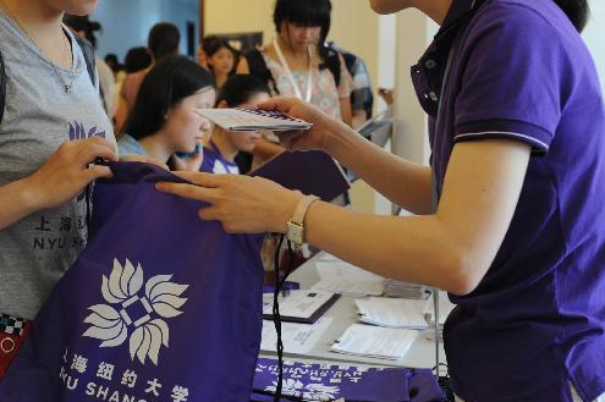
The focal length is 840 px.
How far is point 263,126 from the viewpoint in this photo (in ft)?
4.15

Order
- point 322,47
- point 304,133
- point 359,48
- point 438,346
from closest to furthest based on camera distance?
point 304,133 < point 438,346 < point 322,47 < point 359,48

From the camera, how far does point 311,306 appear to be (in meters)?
2.25

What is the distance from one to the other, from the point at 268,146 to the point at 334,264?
684 millimetres

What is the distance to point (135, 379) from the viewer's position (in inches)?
45.2

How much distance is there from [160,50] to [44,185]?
14.5 feet

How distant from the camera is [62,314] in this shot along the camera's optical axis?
118 cm

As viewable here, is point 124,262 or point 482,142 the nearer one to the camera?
point 482,142

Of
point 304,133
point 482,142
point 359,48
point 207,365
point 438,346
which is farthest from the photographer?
point 359,48

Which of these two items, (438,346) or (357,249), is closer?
(357,249)

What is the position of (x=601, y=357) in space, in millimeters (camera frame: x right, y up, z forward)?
(369, -192, 1058)

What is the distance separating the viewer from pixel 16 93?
117 cm

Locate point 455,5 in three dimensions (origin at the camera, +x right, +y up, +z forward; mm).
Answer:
(199, 255, 1089)

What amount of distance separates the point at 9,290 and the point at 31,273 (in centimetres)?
4

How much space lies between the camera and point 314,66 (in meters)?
3.76

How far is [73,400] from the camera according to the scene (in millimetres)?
1153

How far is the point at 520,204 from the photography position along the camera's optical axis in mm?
1027

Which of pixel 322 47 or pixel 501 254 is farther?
pixel 322 47

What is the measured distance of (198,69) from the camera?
264 cm

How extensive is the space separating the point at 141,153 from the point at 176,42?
3.01m

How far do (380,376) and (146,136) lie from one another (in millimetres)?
1257

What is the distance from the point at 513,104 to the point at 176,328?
54 cm

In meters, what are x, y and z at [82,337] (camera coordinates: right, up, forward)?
(-0.31, -0.19, 1.16)
